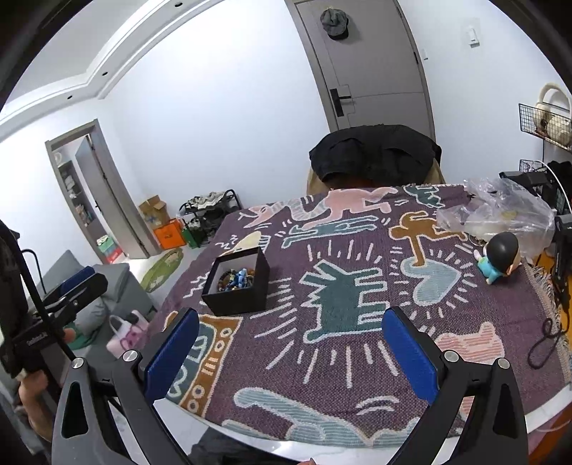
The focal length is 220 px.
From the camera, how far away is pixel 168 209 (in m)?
2.394

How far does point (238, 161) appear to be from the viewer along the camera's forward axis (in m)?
1.880

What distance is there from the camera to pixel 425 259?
346 millimetres

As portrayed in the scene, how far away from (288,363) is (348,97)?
175.6 centimetres

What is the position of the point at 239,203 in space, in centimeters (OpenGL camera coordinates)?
(-50.2, 42.7, -214.5)

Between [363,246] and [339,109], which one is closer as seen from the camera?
[363,246]

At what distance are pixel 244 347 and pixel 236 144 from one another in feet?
6.104

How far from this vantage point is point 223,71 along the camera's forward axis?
137.2 centimetres

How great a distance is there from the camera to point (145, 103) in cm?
157.6

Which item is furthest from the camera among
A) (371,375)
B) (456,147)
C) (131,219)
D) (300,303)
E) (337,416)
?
(131,219)

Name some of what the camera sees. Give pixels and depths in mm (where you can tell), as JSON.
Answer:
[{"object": "black jacket", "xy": [375, 154], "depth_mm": 696}, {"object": "crumpled clear plastic bag", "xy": [501, 215]}, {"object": "black cable", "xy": [531, 352]}, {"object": "jewelry", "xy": [237, 279], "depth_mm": 382}, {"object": "small black-haired figurine", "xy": [498, 257]}]

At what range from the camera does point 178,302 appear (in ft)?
1.462

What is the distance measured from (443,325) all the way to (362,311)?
12.7 cm

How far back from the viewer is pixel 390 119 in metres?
1.391

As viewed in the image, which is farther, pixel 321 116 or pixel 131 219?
pixel 131 219

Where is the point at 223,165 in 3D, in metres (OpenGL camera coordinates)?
(-0.629, 0.771, -1.930)

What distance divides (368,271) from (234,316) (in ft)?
0.832

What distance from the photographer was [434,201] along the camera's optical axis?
0.474 metres
